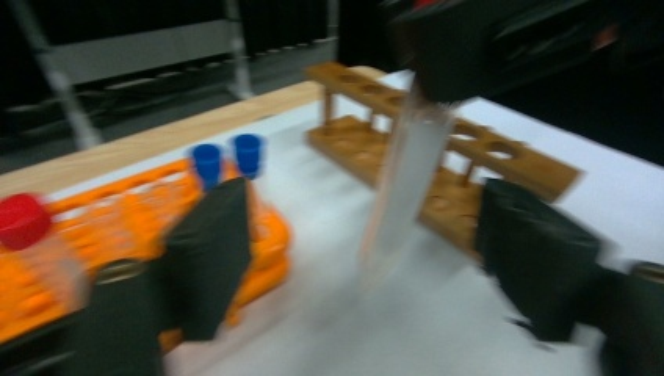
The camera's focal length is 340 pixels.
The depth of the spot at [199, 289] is 66 mm.
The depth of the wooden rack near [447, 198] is 294 mm.
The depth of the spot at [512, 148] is 229 mm.
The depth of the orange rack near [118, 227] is 214 mm.
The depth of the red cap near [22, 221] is 121 mm.
